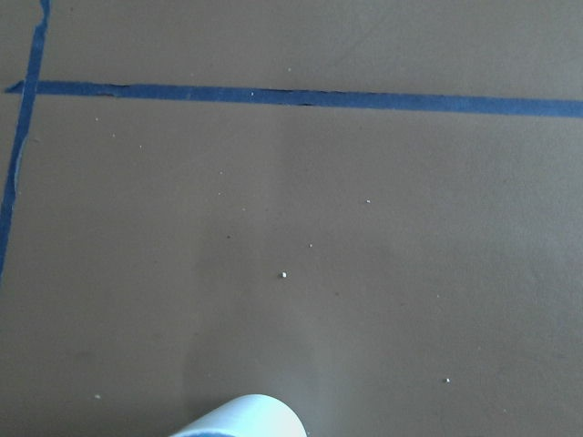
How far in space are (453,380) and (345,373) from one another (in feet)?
0.192

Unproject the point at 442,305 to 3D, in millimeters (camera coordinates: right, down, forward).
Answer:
(84, 50, 237)

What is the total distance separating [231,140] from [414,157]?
11.2cm

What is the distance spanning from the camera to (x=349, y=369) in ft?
0.783

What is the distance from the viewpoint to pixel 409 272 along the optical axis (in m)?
0.241

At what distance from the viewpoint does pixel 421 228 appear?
0.243m

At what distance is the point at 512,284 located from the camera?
0.233 metres

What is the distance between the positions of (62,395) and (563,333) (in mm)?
294

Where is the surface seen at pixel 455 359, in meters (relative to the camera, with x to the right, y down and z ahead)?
(0.090, 0.078, 0.232)

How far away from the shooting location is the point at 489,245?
9.34 inches

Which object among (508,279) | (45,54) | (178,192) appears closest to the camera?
(508,279)

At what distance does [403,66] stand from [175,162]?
0.501 feet

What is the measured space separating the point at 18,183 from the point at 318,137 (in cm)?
20.1

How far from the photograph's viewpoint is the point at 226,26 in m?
0.274

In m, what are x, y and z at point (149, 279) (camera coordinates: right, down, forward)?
(-0.088, 0.039, 0.260)

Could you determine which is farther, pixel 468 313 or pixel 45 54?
pixel 45 54

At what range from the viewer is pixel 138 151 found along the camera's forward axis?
271mm

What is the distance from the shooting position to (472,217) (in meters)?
0.240

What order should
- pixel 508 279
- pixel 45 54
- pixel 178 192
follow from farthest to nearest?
pixel 45 54 → pixel 178 192 → pixel 508 279

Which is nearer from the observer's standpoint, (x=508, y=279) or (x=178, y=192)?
(x=508, y=279)

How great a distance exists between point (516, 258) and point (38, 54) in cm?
33.4

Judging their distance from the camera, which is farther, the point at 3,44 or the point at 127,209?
the point at 3,44

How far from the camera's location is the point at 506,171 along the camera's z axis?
24.1 cm
